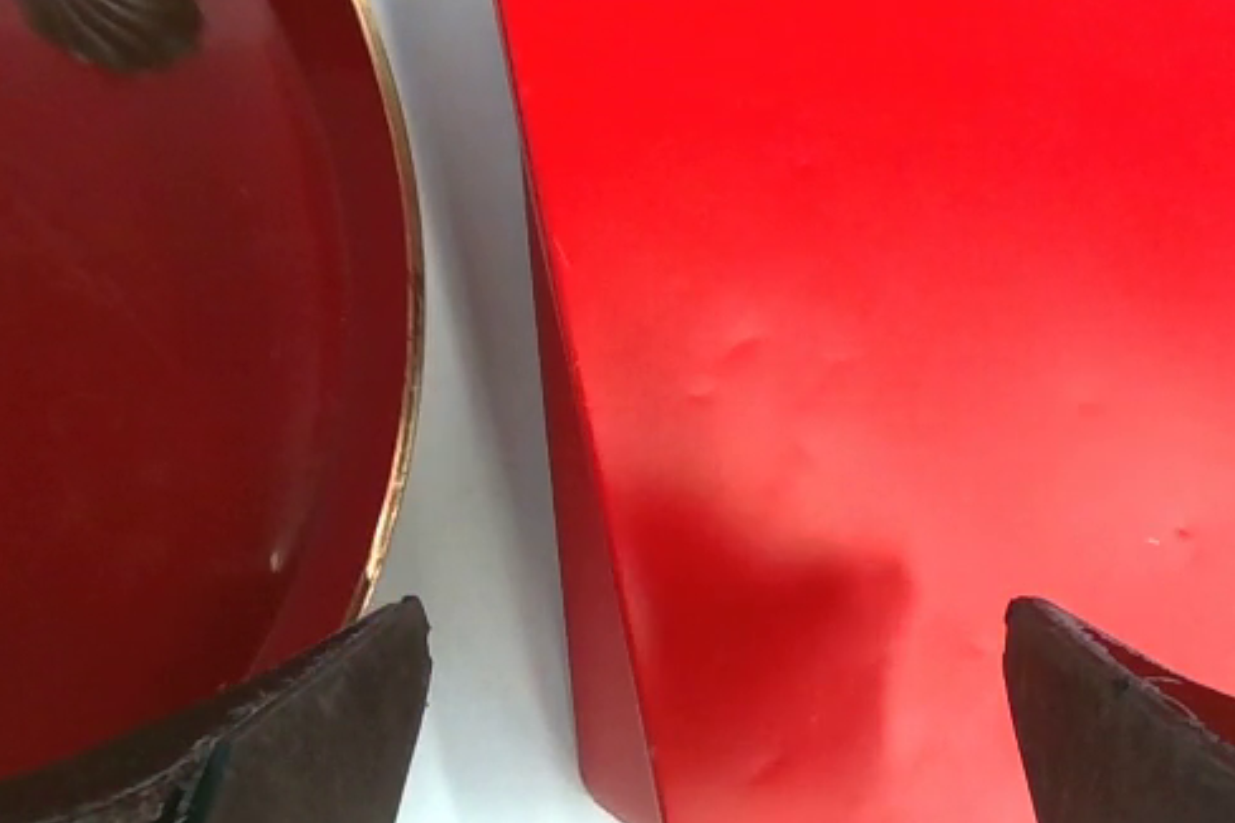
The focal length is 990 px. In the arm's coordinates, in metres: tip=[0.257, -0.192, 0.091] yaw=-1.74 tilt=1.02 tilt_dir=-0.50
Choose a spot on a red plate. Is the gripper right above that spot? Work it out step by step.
Red plate: pixel (162, 268)
Going straight down, the gripper lands at: (687, 623)
Gap right in the image ≈ -0.077 m
Gap up in the image ≈ 0.066 m
Image right, in the arm's axes = (cos(yaw), sin(yaw)) = (cos(-1.74), sin(-1.74)) = (-0.168, -0.986)
Image up, in the arm's axes = (-sin(yaw), cos(yaw)) = (0.986, -0.168)
Move = gap right × image right + gap up × image up = -0.077 × (-0.168, -0.986) + 0.066 × (0.986, -0.168) = (0.078, 0.065) m
New position = tip + move = (0.257, -0.192) + (0.078, 0.065) = (0.335, -0.127) m
Length of the move = √(0.078² + 0.065²) = 0.102 m
Lined up (within 0.02 m)? 0.102 ≥ 0.02, so no
